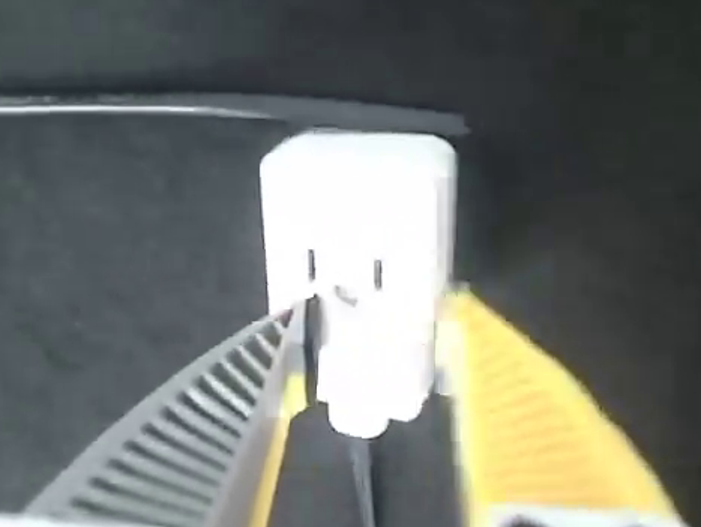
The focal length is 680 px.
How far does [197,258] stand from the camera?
13.4cm

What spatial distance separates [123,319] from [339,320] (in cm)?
4.9

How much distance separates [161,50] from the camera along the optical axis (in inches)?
4.65

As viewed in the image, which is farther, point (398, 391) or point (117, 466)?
point (398, 391)

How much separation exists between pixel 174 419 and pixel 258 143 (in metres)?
0.053

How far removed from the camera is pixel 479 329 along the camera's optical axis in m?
0.113

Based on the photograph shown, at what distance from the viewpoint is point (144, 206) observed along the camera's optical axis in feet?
0.427

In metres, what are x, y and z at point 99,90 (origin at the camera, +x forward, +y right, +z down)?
(0.122, -0.045, -0.031)

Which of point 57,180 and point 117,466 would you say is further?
point 57,180

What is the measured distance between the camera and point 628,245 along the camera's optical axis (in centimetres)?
12.8

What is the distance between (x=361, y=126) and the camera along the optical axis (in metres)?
0.121

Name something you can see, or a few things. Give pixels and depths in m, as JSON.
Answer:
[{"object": "white socket", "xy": [361, 225], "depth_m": 0.111}]

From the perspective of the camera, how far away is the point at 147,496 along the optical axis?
8.3 centimetres

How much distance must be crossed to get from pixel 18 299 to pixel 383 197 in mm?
82

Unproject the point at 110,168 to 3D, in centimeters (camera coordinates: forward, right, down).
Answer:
(12.8, -4.5, -1.8)

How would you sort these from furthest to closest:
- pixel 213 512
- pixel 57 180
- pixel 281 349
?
pixel 57 180 → pixel 281 349 → pixel 213 512

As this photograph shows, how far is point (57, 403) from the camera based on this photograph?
150 mm

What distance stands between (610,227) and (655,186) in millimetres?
10
